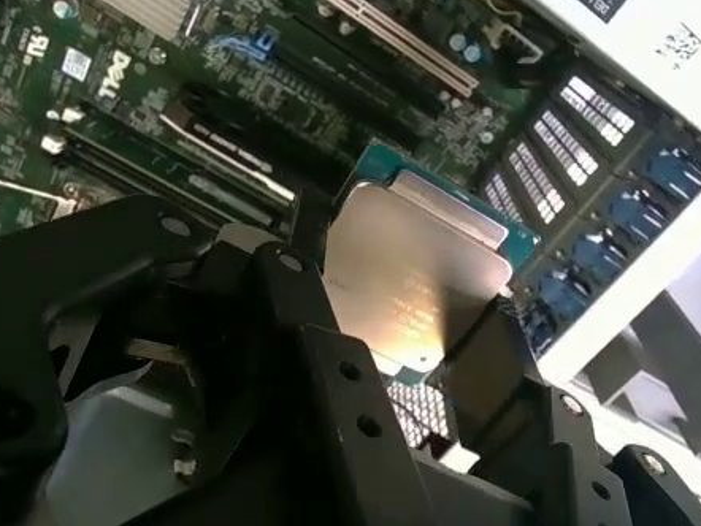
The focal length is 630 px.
[request] What depth does the camera see pixel (59,333) at?
[reply] around 8.1 centimeters
[request] Compute the norm of the vector from pixel (570,97) to pixel (78,200).
[reply] around 27.0 centimeters
[request] Along the camera's optical axis, how much farther is pixel (570,97) than pixel (62,366)?
[reply] around 21.9 centimeters
[request] Depth comparison between pixel (514,227) and pixel (78,200): which is farther?
[reply] pixel (78,200)
